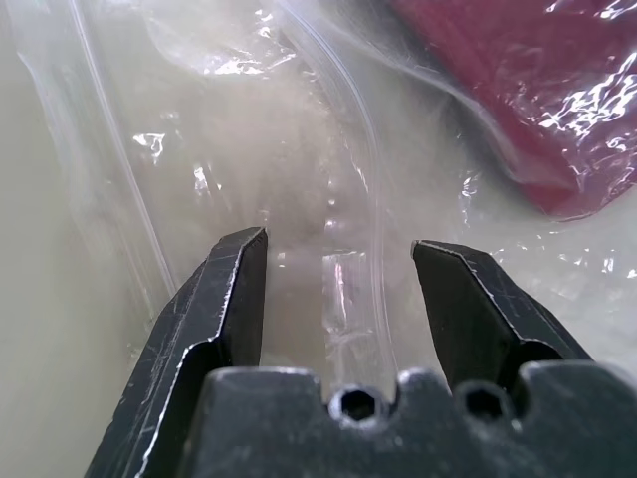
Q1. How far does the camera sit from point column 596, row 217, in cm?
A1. Approx. 13.5 cm

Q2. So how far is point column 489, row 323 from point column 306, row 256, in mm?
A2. Approx. 60 mm

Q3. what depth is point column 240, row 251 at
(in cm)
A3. Approx. 7.8 cm

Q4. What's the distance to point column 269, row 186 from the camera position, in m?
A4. Approx. 0.116 m

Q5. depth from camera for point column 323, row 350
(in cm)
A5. Approx. 11.4 cm

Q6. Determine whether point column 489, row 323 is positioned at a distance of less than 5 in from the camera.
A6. Yes

